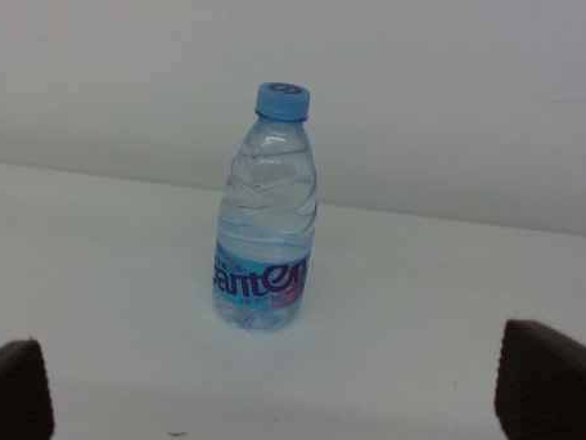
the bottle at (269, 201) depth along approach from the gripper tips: 229 mm
